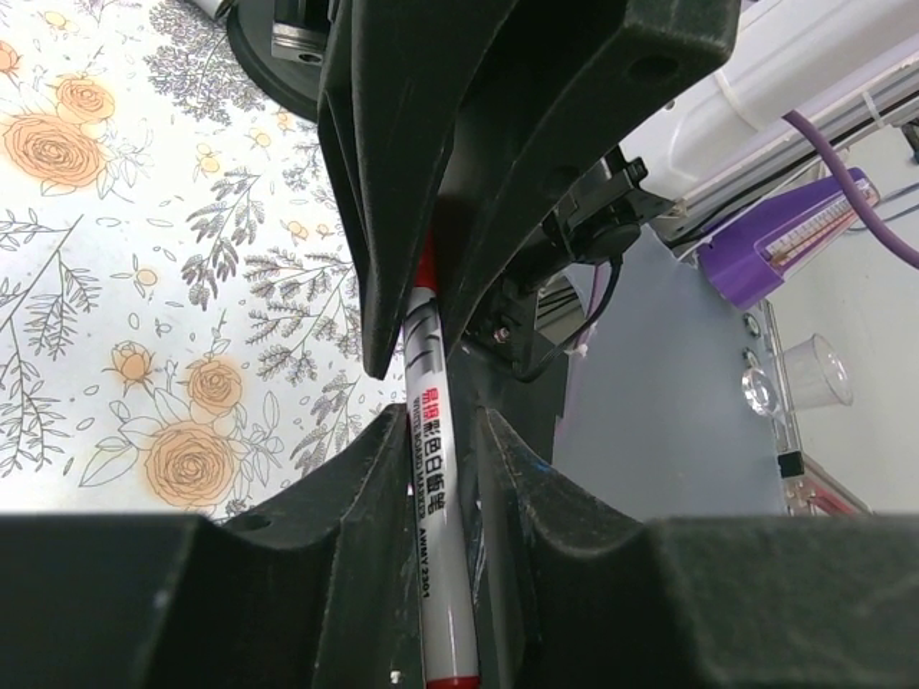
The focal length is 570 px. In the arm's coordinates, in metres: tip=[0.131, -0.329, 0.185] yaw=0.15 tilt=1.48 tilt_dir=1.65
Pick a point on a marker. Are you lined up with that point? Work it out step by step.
Marker: pixel (448, 623)
Where the gripper would land if it went straight down: (225, 540)
Offset right in the image: about -0.012 m (as if seen from straight overhead; perspective puts the point's pixel right of the landing spot)
Offset up in the image: about -0.053 m
Image right, in the arm's axes = (cos(yaw), sin(yaw)) = (cos(0.15), sin(0.15)) = (0.989, 0.149)
Image up, in the arm's axes = (-sin(yaw), cos(yaw)) = (-0.149, 0.989)
Move = offset right * image right + offset up * image up = -0.012 * (0.989, 0.149) + (-0.053) * (-0.149, 0.989) = (-0.004, -0.054) m
Goal = tip + move = (0.131, -0.329) + (-0.004, -0.054) = (0.127, -0.383) m
Distance to move = sqrt((-0.004)^2 + (-0.054)^2) = 0.054 m
Lined up (within 0.02 m)? 0.054 >= 0.02, so no
